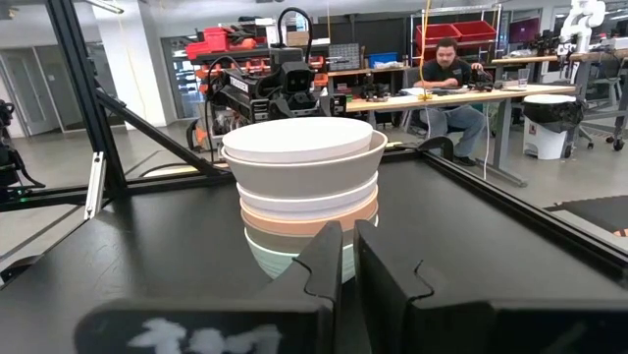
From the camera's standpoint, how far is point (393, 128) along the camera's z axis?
11.511ft

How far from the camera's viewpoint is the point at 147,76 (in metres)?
4.805

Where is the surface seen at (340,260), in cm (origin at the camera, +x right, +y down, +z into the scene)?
(0.6, 2.0, 7.7)

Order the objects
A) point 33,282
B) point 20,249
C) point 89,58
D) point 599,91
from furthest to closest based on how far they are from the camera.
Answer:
point 599,91 → point 20,249 → point 89,58 → point 33,282

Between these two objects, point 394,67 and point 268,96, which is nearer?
point 268,96

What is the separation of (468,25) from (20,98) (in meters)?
5.877

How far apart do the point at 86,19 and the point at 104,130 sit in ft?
17.420

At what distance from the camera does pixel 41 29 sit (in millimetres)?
4359

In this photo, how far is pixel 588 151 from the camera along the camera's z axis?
10.597ft

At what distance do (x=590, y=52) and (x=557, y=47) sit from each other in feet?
0.835

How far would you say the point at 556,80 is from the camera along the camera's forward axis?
3.460 metres

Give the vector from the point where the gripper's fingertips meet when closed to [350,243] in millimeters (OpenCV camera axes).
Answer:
(23, 42, 194)

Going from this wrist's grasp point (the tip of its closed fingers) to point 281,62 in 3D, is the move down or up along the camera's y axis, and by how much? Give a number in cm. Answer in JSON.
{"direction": "up", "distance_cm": 23.9}

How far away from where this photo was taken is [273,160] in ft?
0.872

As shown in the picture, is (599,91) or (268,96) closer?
(268,96)

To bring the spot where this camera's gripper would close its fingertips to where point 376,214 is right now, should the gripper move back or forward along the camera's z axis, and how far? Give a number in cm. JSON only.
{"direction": "forward", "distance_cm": 22.9}

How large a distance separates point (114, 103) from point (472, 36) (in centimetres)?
389.8

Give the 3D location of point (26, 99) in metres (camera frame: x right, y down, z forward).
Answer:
(-4.026, -1.105, 4.408)

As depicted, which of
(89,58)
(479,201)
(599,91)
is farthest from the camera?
(599,91)

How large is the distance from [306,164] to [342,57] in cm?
355.5

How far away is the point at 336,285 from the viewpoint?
0.065 meters

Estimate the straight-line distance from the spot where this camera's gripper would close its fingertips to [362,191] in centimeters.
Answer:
18.9

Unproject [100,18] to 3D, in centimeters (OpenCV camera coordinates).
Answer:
(-311.5, -233.0, 457.6)

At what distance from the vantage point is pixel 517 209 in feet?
1.606

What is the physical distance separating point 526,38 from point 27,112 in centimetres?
660.5

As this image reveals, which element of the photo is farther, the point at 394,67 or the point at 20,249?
the point at 394,67

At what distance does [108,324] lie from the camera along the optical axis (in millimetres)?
36
